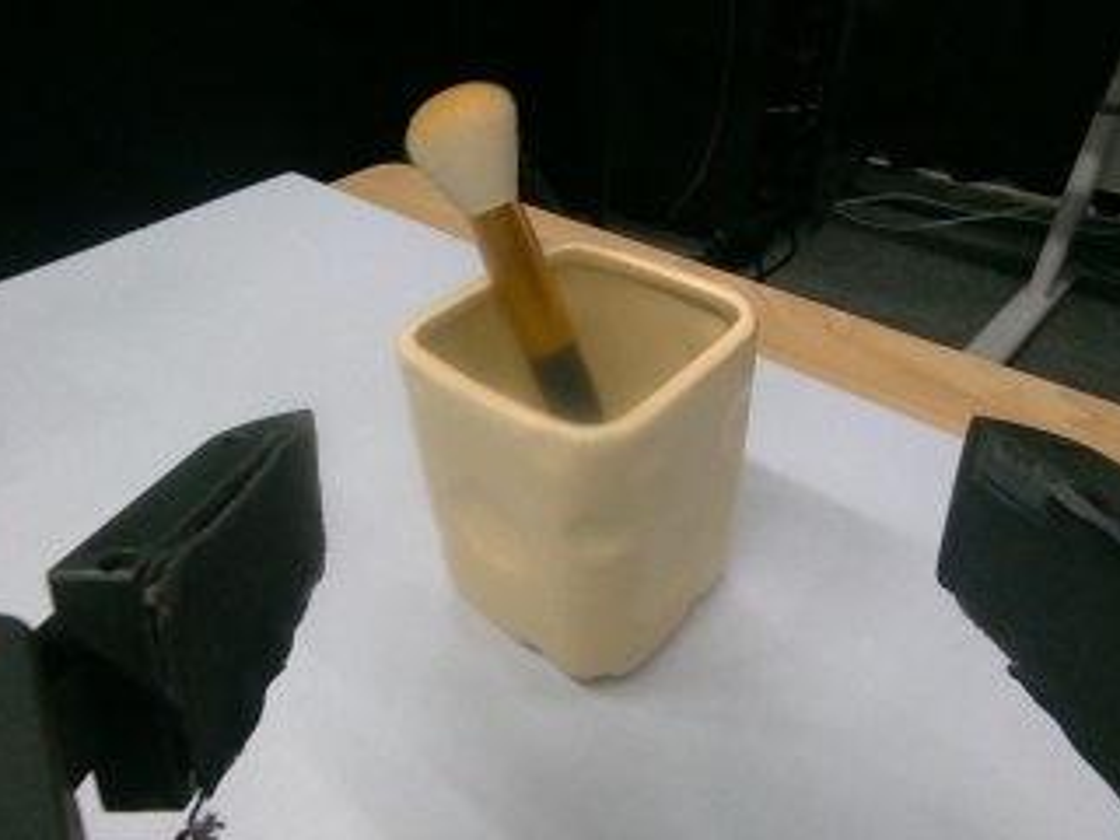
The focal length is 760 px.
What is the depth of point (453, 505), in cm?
23.1
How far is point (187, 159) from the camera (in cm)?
97.3
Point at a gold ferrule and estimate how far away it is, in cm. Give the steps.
Pixel: (526, 295)
Opposite edges: (494, 208), (552, 354)
Size in the image = sqrt((552 - 494)^2 + (354 - 208)^2) = 157 px
Real size ≈ 4.6 cm
Distance = focal length * real size / size in the image = 760 * 4.6 / 157 = 22.3 cm
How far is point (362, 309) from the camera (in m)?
0.444
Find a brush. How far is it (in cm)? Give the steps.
Pixel: (460, 131)
Opposite edges: (449, 87), (529, 367)
Size in the image = sqrt((529 - 449)^2 + (367 - 87)^2) = 291 px
Real size ≈ 8.2 cm
Distance = focal length * real size / size in the image = 760 * 8.2 / 291 = 21.4 cm
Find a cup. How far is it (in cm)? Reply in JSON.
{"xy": [579, 509], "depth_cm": 19.0}
